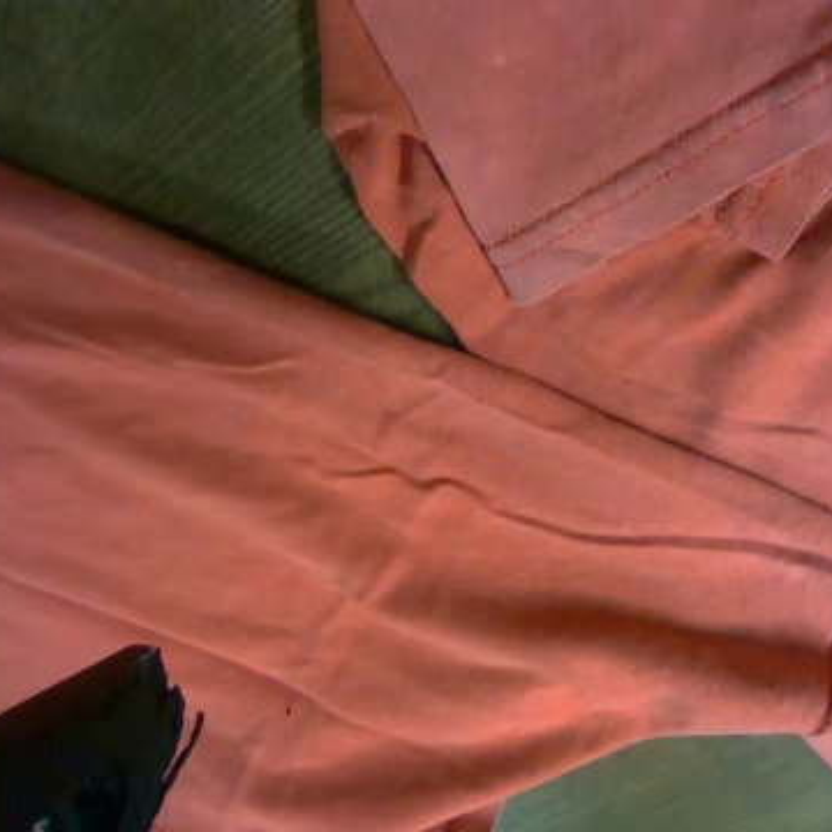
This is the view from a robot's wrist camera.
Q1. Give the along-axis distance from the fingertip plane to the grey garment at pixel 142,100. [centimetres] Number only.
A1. 12.8

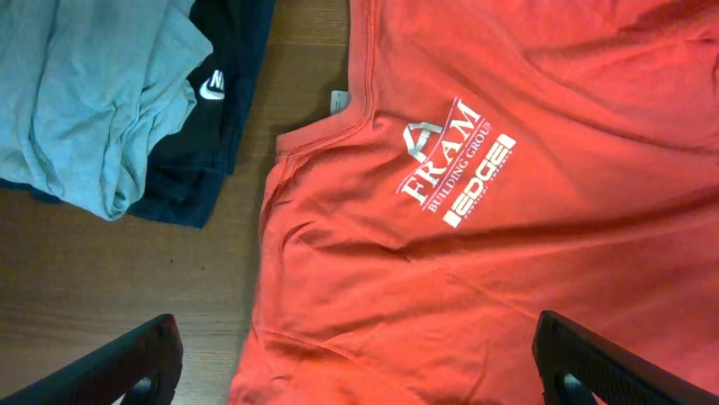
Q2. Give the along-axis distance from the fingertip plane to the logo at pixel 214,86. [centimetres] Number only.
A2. 22.6

